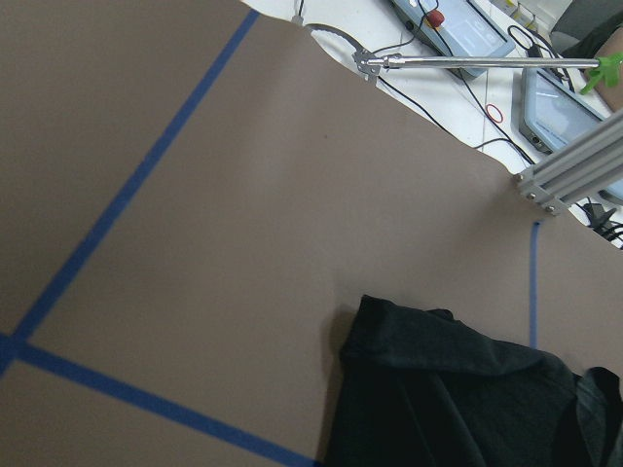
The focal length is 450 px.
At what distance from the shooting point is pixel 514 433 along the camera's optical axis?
387mm

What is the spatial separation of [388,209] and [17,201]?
30.3 cm

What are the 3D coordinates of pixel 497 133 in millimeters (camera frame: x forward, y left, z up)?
(808, -332, 183)

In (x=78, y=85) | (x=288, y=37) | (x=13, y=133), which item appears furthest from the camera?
(x=288, y=37)

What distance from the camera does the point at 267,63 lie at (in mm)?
450

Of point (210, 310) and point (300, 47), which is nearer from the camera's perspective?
point (210, 310)

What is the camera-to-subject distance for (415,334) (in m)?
0.384

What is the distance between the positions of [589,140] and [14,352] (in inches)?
21.46

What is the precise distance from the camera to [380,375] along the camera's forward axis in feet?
1.143

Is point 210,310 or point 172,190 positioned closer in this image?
point 210,310

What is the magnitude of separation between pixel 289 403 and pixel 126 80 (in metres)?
0.281

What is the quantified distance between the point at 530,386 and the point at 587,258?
0.237 meters

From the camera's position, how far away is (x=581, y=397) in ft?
1.464

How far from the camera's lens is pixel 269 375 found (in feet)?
1.025

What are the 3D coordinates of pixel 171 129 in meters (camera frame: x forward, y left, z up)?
(0.364, 0.113, 0.085)

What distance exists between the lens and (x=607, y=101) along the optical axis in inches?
42.94

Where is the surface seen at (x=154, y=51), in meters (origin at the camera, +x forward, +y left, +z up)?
(0.391, 0.136, 0.160)

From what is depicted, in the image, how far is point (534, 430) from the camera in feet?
1.311

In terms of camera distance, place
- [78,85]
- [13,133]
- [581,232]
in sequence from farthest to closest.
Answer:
1. [581,232]
2. [78,85]
3. [13,133]

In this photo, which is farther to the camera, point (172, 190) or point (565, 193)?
point (565, 193)

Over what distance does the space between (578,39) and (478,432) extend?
63.71 inches

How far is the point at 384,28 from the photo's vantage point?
0.790 m

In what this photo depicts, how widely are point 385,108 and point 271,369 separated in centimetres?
32.6
